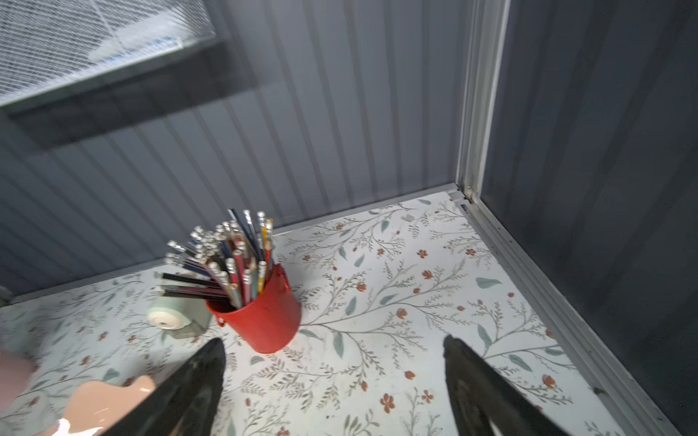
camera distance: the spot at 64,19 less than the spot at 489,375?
no
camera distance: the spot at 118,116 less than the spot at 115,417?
no
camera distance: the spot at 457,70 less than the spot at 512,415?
no
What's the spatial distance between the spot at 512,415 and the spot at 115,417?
roughly 46.7 cm
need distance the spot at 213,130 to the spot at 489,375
roughly 49.1 cm
